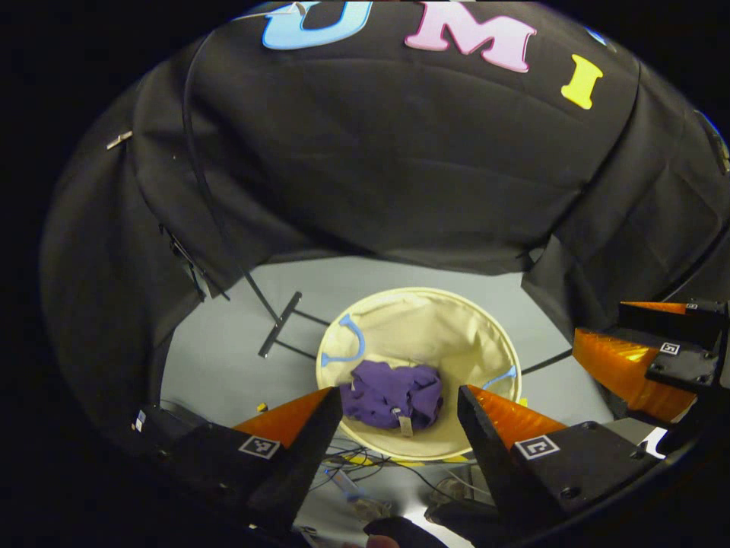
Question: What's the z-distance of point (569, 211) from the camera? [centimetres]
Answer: It's 69.0 centimetres away.

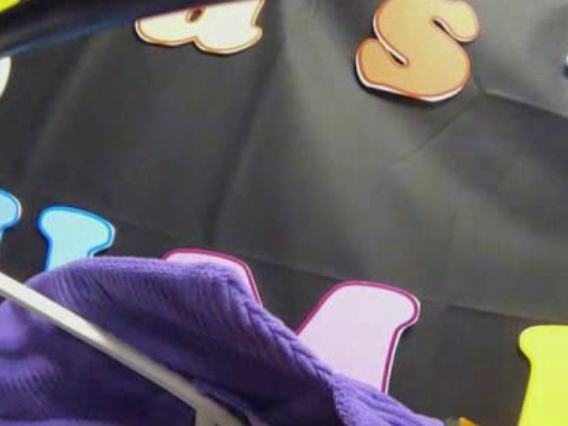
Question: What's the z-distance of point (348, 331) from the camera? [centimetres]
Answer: It's 56.8 centimetres away.

